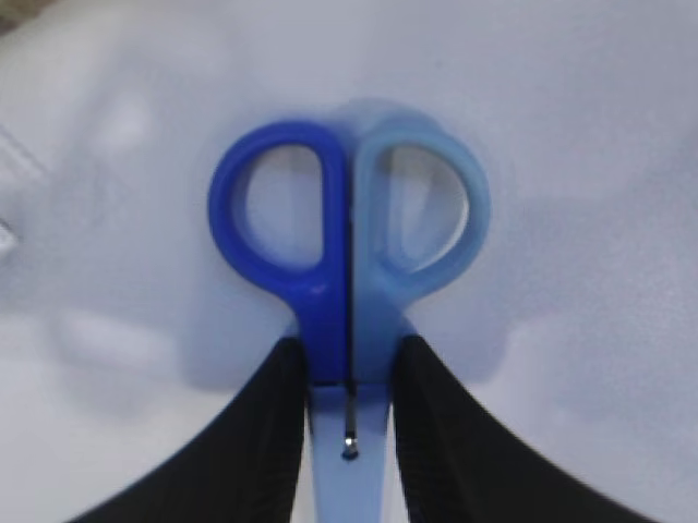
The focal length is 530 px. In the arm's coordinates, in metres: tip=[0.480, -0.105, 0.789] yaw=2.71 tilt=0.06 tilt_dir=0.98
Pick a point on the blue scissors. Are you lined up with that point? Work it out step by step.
Blue scissors: at (347, 256)
Where the gripper would land: (346, 352)
Offset right in the image ≈ 0.000 m
Offset up in the image ≈ 0.027 m
Image right, in the arm's axes = (cos(yaw), sin(yaw)) = (cos(2.71), sin(2.71)) = (-0.908, 0.418)
Image up, in the arm's axes = (-sin(yaw), cos(yaw)) = (-0.418, -0.908)
Move = offset right × image right + offset up × image up = 0.000 × (-0.908, 0.418) + 0.027 × (-0.418, -0.908) = (-0.011, -0.025) m
New position = tip + move = (0.480, -0.105) + (-0.011, -0.025) = (0.469, -0.130) m
Distance to move = √((-0.011)² + (-0.025)²) = 0.027 m
Lined up (within 0.02 m)? 0.027 ≥ 0.02, so no
